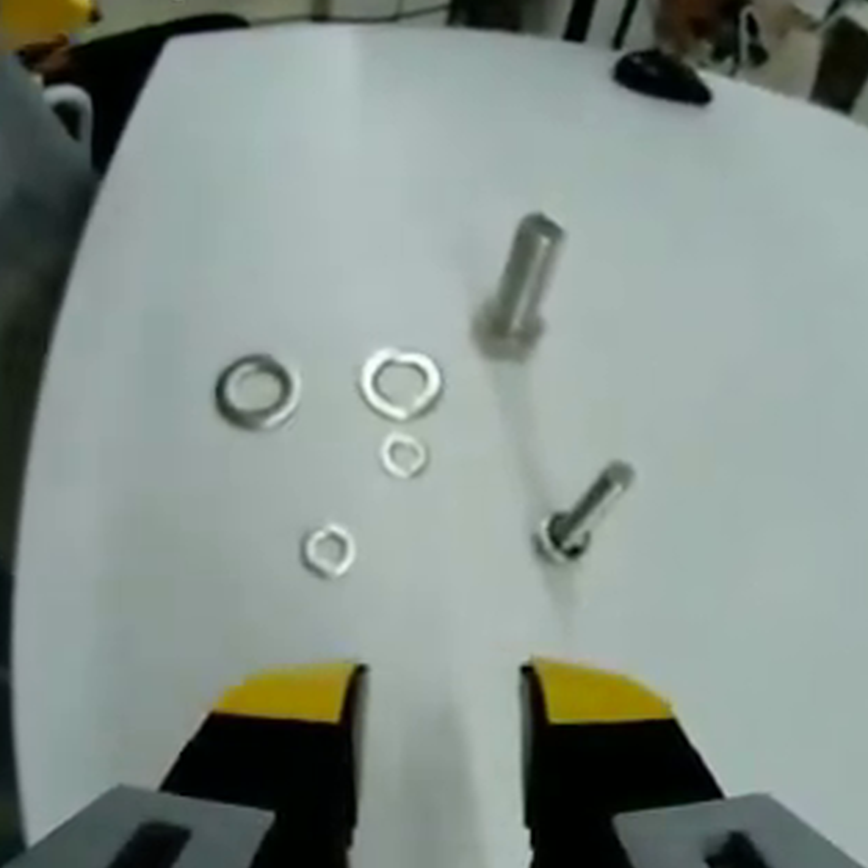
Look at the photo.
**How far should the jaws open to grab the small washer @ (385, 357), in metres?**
0.034 metres.

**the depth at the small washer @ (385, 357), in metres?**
0.252 metres.

